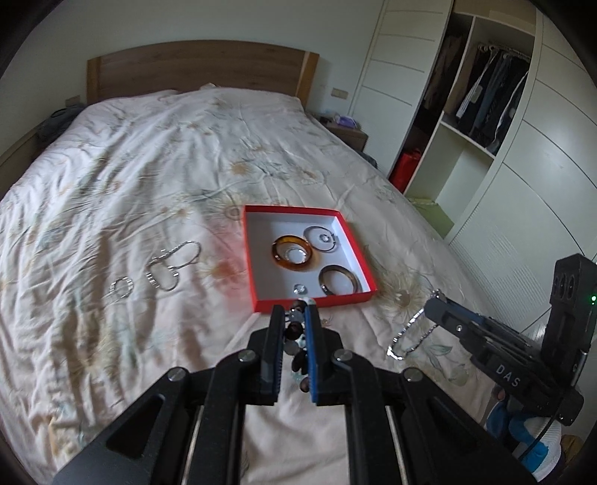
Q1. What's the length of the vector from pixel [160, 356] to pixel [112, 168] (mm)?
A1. Straight-line distance, pixel [160, 356] to pixel [112, 168]: 598 mm.

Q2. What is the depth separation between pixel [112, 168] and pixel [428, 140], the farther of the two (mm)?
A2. Depth-wise, pixel [428, 140] exceeds pixel [112, 168] by 972 mm.

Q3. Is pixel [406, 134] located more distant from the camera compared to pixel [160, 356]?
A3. Yes.

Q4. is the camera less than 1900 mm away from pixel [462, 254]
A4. Yes.

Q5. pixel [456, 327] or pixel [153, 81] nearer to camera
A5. Looking at pixel [456, 327] and pixel [153, 81], what sits nearer the lens is pixel [456, 327].

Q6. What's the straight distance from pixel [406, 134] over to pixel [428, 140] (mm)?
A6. From pixel [406, 134] to pixel [428, 140] it is 281 mm.

